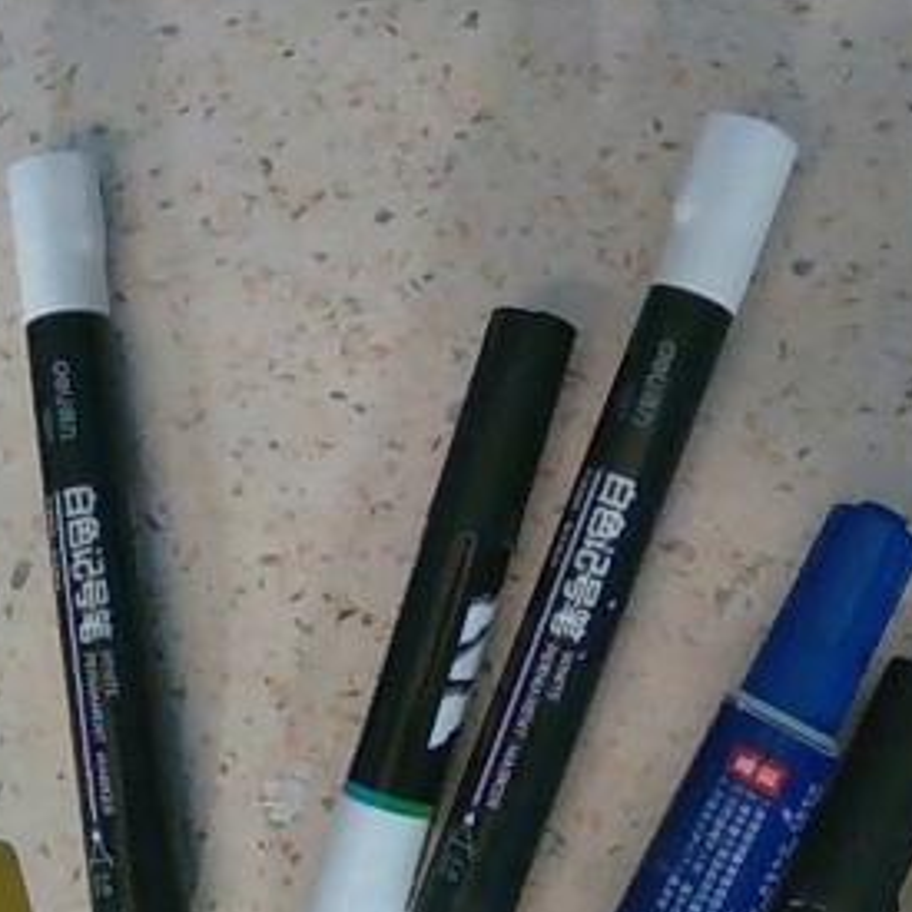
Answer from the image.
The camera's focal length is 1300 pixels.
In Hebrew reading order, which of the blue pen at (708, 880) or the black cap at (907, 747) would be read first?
the black cap

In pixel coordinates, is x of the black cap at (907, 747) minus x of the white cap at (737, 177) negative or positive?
positive

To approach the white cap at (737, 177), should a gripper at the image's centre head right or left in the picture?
right

